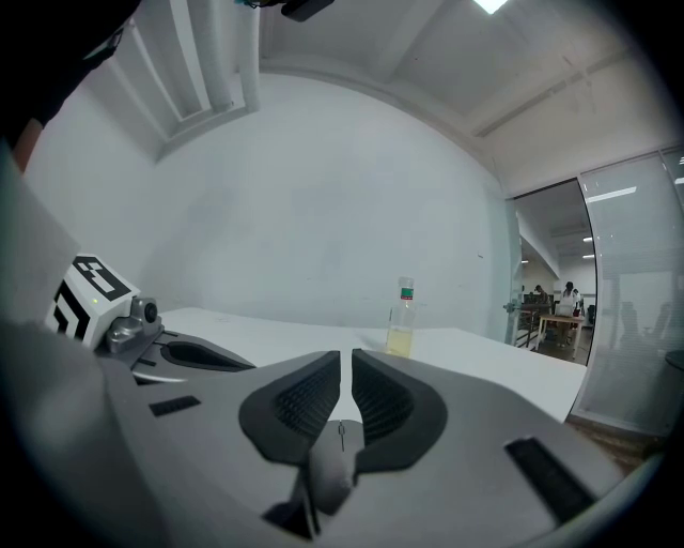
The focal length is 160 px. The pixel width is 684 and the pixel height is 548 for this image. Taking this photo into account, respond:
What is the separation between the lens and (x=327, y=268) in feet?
2.380

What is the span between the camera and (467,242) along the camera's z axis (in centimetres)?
100.5

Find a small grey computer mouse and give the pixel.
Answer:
(335,447)

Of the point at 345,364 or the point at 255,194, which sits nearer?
the point at 345,364

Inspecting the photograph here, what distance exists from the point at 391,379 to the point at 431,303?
961mm

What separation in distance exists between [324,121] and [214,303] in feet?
3.646

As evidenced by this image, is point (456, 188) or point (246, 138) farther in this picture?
point (456, 188)

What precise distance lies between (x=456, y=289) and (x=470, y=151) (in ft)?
4.825

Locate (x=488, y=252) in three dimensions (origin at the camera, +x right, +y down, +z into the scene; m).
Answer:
(1.217, -0.164, 1.090)

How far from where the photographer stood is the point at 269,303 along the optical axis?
65.2cm

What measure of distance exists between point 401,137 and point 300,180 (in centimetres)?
78.4

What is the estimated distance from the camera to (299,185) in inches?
27.39

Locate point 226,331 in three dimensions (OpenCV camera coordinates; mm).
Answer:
(-324, 164, 369)

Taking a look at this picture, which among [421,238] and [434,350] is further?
[421,238]

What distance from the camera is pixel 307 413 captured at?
0.066 m

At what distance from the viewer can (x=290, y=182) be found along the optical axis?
682 mm

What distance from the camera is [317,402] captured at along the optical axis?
0.076 metres

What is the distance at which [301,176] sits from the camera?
698mm
